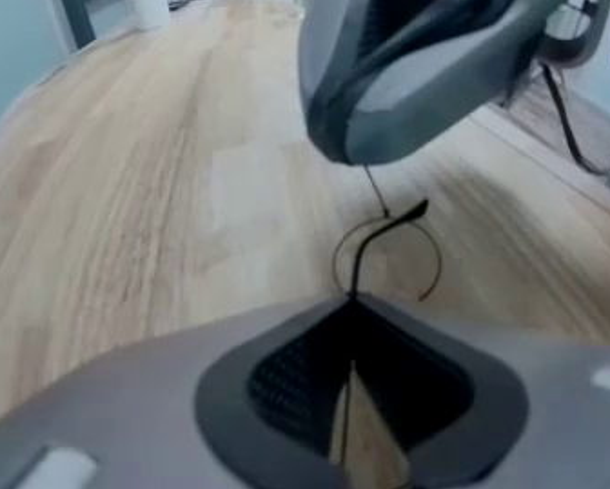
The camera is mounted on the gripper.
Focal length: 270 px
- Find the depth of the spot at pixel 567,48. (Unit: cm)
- 7.5 centimeters
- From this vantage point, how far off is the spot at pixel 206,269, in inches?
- 6.3 inches
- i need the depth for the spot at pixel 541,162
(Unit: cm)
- 17.3 centimeters
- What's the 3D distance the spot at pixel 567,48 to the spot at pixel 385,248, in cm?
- 15.0 centimeters
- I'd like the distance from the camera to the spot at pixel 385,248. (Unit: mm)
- 155 millimeters
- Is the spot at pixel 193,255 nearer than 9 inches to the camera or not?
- yes
